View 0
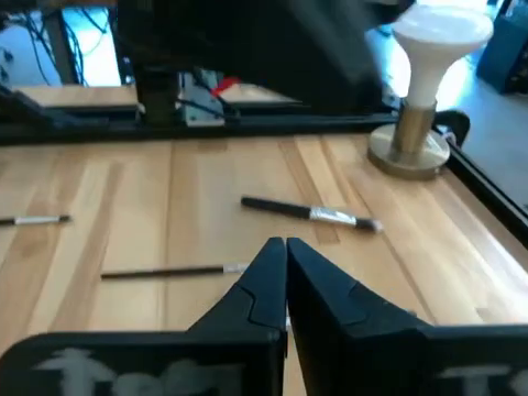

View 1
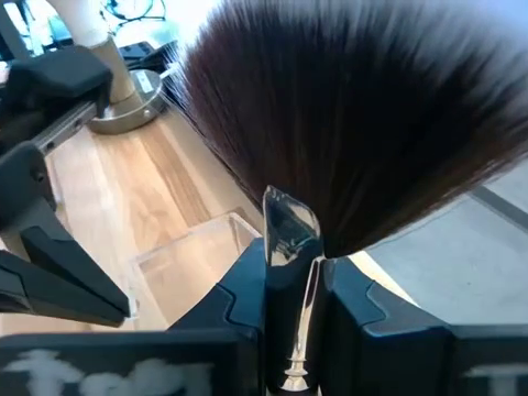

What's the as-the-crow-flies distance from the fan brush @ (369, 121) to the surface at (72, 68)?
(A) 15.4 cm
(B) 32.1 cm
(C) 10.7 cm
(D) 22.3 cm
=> (A) 15.4 cm
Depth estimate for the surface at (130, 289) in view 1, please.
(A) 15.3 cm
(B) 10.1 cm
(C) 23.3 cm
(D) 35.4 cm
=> (C) 23.3 cm
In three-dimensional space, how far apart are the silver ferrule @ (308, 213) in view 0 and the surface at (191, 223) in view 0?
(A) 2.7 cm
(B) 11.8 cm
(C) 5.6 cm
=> (B) 11.8 cm
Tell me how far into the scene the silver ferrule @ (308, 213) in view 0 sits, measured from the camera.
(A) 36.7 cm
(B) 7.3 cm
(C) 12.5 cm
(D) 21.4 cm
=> (A) 36.7 cm
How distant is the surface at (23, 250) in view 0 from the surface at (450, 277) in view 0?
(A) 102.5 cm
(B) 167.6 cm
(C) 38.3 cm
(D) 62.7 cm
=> (C) 38.3 cm
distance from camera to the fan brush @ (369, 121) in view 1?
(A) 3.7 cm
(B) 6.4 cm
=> (B) 6.4 cm
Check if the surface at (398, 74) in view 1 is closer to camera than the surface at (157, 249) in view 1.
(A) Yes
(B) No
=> (A) Yes
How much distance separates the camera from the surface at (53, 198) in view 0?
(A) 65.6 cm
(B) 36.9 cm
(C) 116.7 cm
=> (B) 36.9 cm
